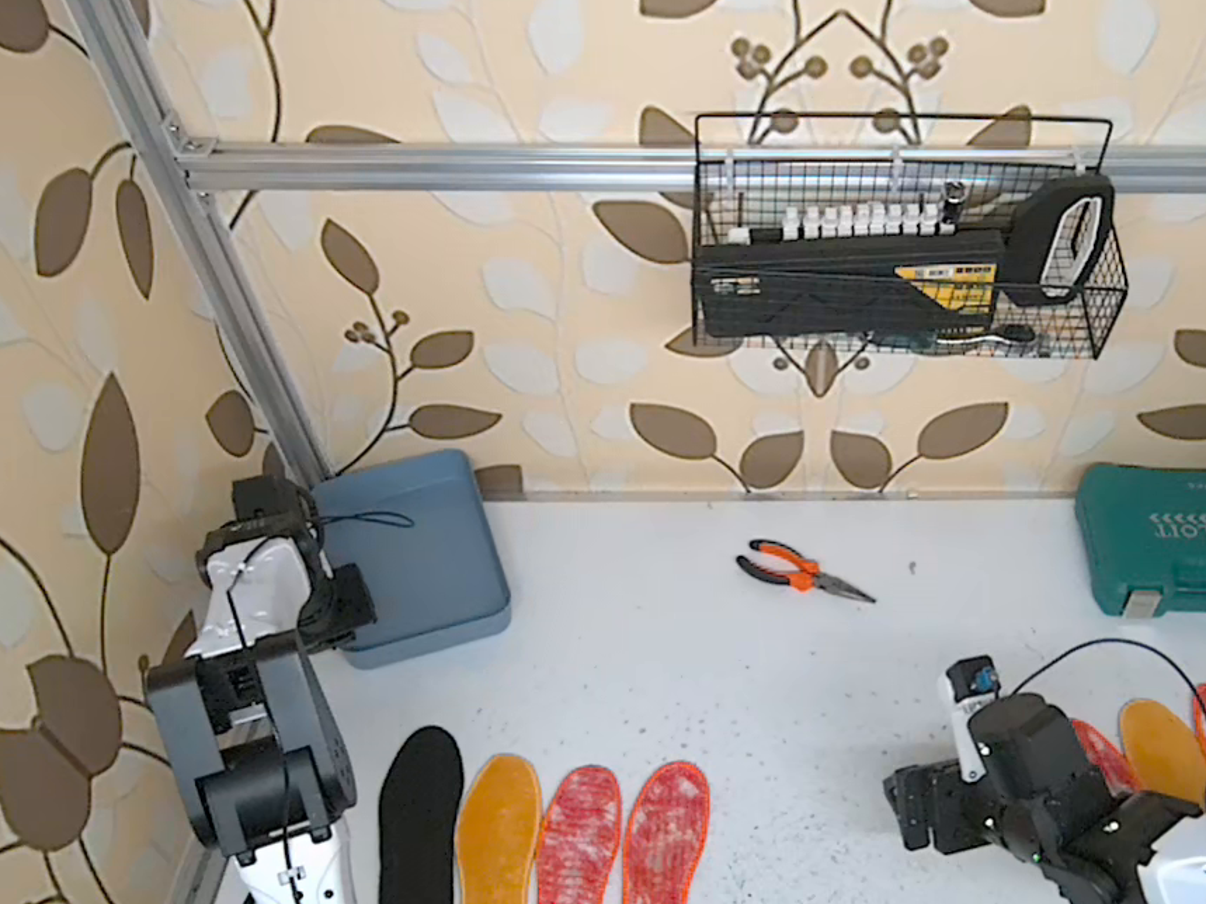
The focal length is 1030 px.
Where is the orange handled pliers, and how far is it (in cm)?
(806, 576), 114.3 cm
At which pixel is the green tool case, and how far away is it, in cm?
(1158, 539), 112.9 cm
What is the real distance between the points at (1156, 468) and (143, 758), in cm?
108.6
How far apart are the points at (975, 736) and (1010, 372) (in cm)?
56.0
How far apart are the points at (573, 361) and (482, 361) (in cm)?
10.0
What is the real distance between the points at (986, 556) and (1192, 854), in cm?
59.5
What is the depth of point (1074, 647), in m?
0.774
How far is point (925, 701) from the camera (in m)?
1.056
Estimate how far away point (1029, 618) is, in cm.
112.2
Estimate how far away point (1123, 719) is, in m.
1.031
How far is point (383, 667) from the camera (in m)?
1.087
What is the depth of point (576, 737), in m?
1.028
